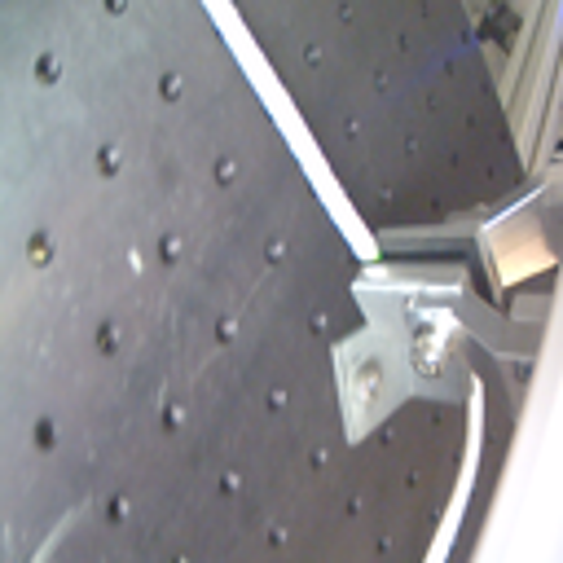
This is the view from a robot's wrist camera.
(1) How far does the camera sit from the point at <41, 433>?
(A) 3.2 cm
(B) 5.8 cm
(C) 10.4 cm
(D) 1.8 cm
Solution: C
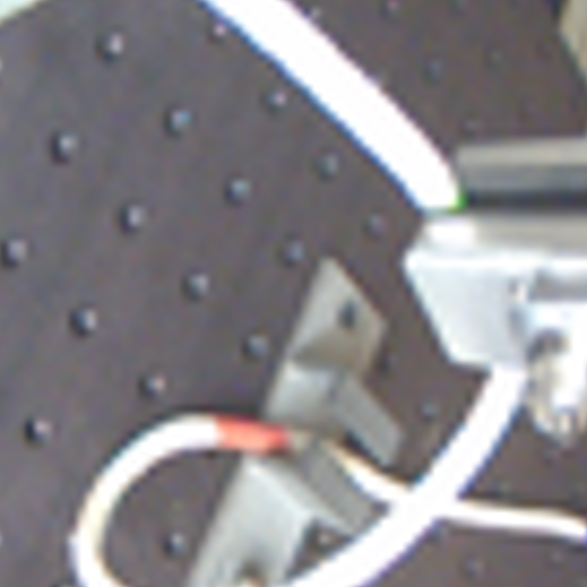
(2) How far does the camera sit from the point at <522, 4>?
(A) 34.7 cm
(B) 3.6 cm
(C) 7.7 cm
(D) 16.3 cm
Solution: A
